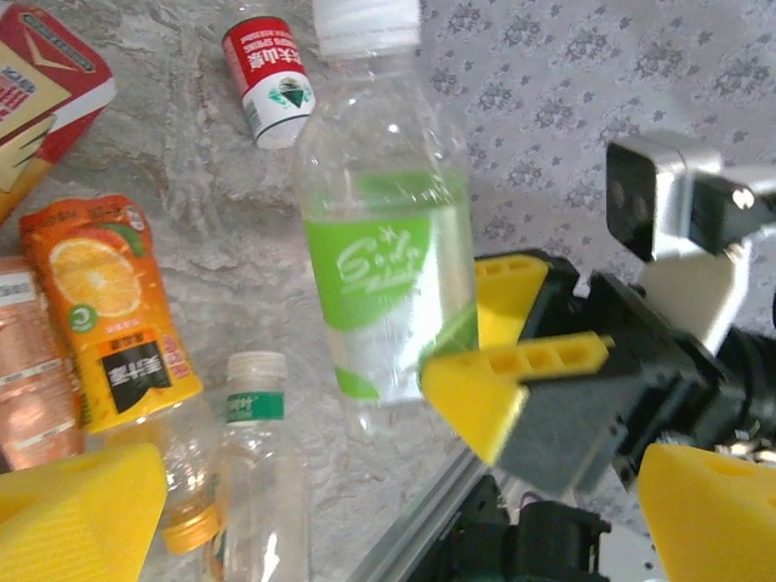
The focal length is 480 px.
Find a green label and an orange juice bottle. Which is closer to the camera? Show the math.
Green label: at (246, 406), depth ≈ 31.3 cm
Orange juice bottle: at (90, 249), depth ≈ 24.9 cm
Compare the depths: 24.9 < 31.3
Answer: orange juice bottle
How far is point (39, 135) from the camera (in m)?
0.24
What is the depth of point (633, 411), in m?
0.17
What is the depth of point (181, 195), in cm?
36.2
